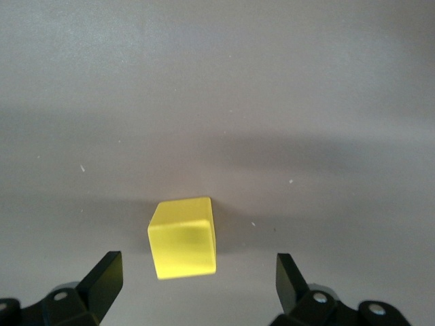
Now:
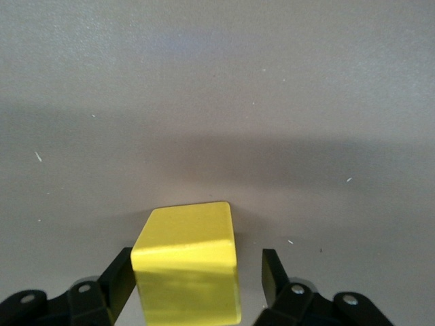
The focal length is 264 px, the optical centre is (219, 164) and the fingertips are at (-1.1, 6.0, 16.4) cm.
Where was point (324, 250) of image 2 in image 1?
[277, 230]
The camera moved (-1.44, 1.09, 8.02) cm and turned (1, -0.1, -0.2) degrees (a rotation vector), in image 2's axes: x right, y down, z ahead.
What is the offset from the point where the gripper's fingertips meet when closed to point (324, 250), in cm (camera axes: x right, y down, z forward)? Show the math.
Same point in image 1: (277, 230)
Lens distortion: small
With the camera's turn undone = (277, 230) rotated by (-1, 0.1, 0.2) degrees = (278, 235)
Parallax in x = 278 − 324 = -46 px
Pixels from centre = 278 − 219 = 59 px
Depth = (focal length × move right − pixels from centre × move ahead) / parallax = (264 × (-1.44) − 59 × 8.02) / (-46) = (-380.16 − 473.18) / (-46) = -853.34 / (-46) = 18.6 cm
Right of the camera ≈ 7.4 cm
Down from the camera ≈ 6.2 cm
From the fingertips = (right, down, depth) − fingertips = (7.4, 6.2, 18.6) − (-1.1, 6.0, 16.4) = (8.5, 0.2, 2.2) cm
Between the fingers? no
